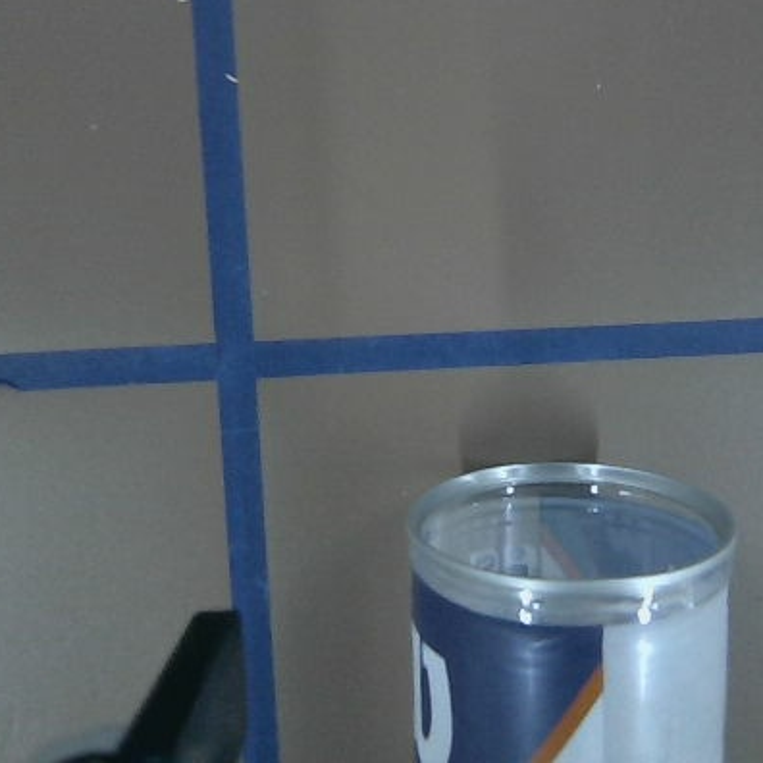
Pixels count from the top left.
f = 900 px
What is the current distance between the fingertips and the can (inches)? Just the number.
0.8
